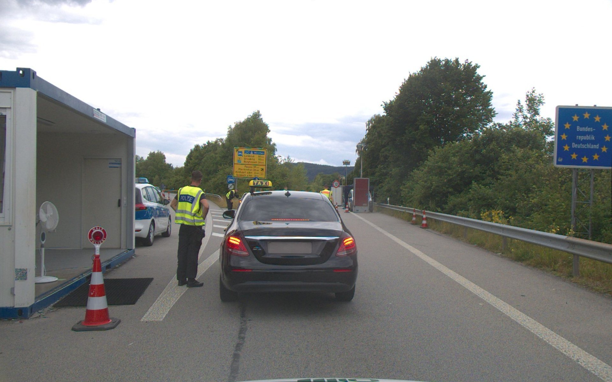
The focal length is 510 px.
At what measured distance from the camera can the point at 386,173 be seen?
57.6 metres

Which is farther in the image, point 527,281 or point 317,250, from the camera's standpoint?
point 527,281

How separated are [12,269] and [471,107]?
3961cm

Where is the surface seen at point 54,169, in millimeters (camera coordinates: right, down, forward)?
(-5781, -391, 11614)

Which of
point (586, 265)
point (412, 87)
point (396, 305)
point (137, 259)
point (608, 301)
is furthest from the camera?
point (412, 87)

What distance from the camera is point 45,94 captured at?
6347mm

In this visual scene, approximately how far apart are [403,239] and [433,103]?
26.8 m

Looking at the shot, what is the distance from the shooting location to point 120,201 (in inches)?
467

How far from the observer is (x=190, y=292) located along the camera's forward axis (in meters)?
7.54

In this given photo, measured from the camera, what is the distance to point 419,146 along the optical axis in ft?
132

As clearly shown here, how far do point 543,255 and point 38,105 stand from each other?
10.1 metres

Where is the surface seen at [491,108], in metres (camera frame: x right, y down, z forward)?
(14.55, -6.09, 41.35)

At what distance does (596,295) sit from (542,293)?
799 mm

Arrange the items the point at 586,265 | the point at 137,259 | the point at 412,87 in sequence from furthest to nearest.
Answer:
the point at 412,87 > the point at 137,259 > the point at 586,265

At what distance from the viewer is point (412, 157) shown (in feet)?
136

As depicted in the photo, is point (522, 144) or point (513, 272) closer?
point (513, 272)

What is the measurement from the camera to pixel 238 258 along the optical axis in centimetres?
605

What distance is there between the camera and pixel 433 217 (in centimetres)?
2288

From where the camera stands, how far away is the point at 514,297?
7.63 m

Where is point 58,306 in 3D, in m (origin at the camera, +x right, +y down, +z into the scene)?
(-2.86, 1.28, 5.82)

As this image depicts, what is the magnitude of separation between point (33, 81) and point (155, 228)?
427 inches

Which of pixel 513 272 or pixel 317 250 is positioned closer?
pixel 317 250

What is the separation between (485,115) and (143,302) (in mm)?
38648
